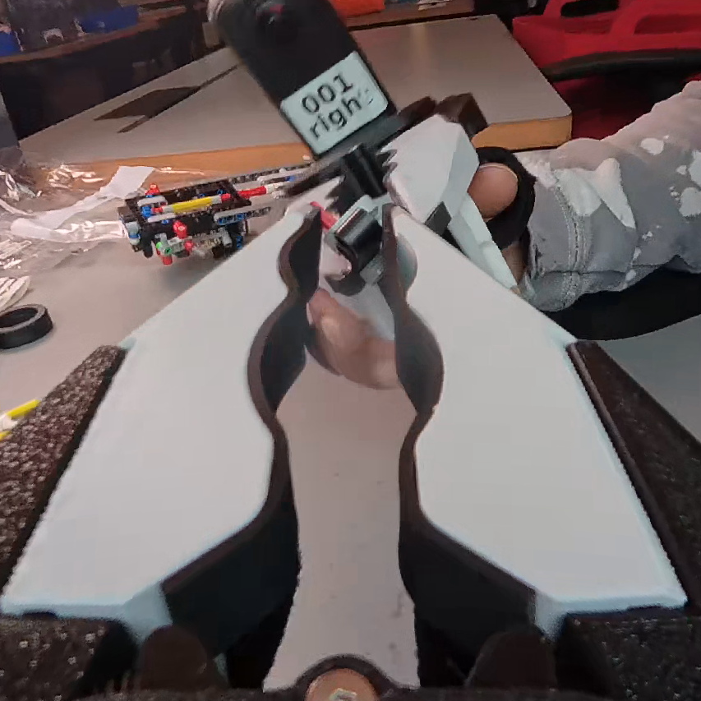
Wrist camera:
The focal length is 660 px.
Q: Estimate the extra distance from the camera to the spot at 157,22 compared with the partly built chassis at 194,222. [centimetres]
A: Just about 325.4 centimetres.
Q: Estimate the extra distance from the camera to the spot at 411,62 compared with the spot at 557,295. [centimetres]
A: Just about 77.9 centimetres.
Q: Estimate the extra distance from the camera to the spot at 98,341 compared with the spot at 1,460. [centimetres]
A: Just about 38.6 centimetres.
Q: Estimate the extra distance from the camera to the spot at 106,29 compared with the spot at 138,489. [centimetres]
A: Just about 343.9 centimetres.
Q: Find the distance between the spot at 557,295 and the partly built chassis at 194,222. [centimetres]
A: Looks like 29.0 centimetres.
